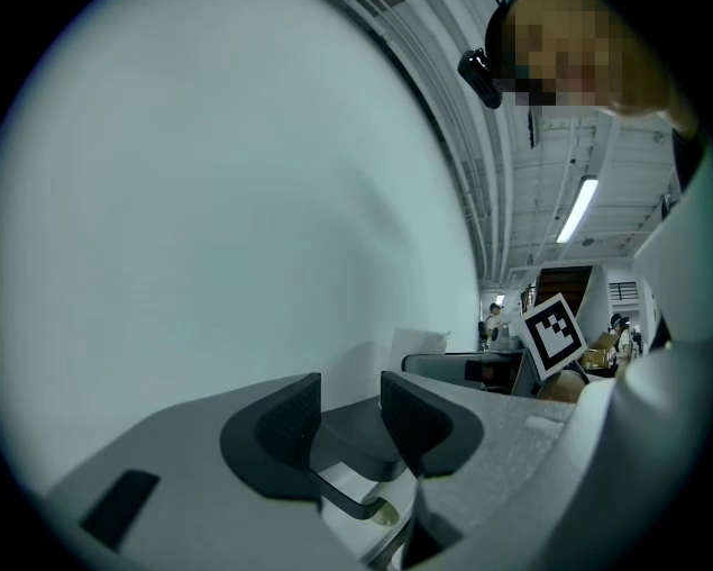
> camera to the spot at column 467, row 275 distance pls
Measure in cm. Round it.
About 136 centimetres from the camera.
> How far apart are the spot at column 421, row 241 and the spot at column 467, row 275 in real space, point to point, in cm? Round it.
About 125 centimetres.
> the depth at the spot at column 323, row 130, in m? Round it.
Around 0.18 metres.
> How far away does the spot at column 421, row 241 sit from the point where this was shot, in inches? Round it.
Roughly 17 inches.
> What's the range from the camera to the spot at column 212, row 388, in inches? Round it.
Somewhere near 3 inches.
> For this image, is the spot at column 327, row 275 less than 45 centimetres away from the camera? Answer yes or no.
yes
